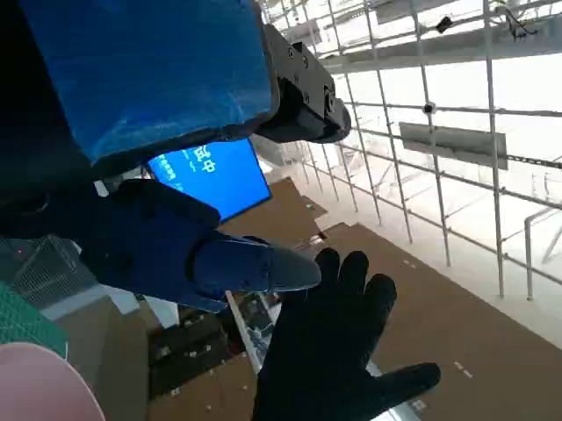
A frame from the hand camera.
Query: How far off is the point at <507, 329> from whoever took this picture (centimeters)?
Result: About 255.5cm.
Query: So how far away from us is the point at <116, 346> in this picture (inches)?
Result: About 103.3in.
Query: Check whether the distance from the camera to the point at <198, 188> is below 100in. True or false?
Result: True.
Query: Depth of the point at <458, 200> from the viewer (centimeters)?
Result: About 361.9cm.
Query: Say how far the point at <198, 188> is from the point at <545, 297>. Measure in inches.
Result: About 121.6in.
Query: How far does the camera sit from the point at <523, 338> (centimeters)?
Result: About 246.9cm.
